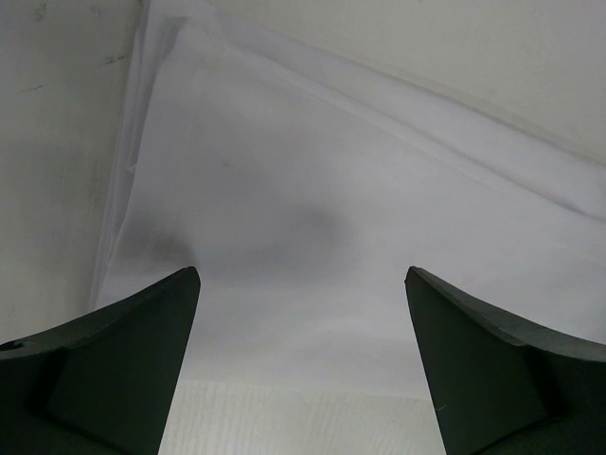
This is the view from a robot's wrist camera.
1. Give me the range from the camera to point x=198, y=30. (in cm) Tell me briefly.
16.0 cm.
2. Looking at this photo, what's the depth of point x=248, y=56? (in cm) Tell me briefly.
16.8 cm or so.
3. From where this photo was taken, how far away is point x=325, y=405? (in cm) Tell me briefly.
21.9 cm, roughly.
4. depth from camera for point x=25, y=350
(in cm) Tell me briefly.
Maybe 6.9 cm.
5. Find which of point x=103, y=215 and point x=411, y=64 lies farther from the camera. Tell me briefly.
Looks like point x=411, y=64.
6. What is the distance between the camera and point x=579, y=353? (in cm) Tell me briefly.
Depth: 6.6 cm.
